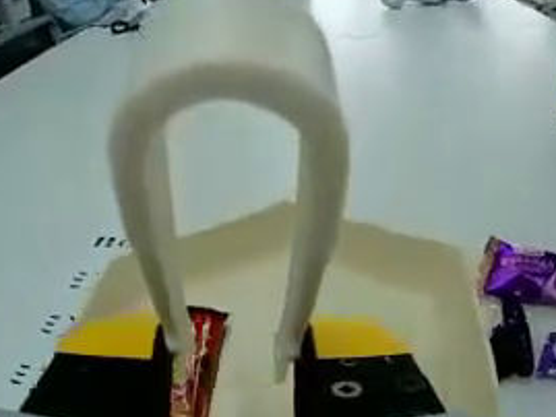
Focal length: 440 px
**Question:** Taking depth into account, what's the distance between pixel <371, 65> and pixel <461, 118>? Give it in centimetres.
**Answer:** Somewhere around 19.3 cm.

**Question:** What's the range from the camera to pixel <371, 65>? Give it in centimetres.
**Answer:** About 54.5 cm from the camera.

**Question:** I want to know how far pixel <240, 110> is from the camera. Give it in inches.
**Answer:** I'd say 18.9 in.

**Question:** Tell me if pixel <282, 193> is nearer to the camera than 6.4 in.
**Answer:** no

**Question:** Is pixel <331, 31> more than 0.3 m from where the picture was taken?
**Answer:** yes

